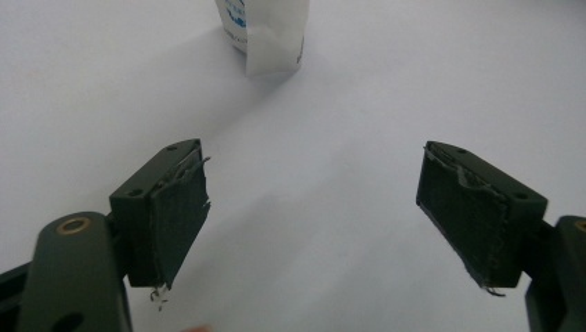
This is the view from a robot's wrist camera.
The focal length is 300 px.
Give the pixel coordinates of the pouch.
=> column 263, row 32
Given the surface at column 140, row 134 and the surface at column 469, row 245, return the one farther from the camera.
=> surface at column 140, row 134
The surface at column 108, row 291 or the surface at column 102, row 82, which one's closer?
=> surface at column 108, row 291
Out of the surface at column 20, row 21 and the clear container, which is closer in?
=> can't see any clear container
